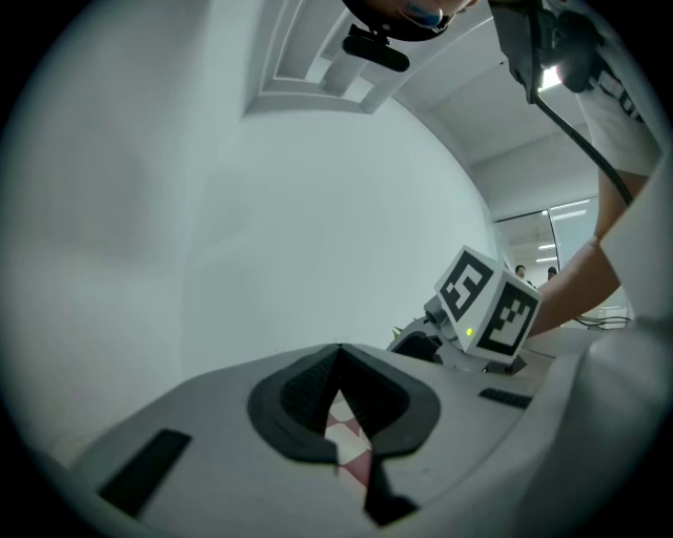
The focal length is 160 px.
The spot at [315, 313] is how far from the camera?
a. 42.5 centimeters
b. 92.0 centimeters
a
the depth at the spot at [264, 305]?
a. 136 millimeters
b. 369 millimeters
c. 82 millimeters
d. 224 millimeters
b
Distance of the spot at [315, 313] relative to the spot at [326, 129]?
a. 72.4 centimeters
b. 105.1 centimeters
a
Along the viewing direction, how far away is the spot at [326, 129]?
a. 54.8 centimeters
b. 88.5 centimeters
a
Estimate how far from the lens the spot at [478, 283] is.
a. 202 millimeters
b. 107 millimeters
b
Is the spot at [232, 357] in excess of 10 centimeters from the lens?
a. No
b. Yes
b
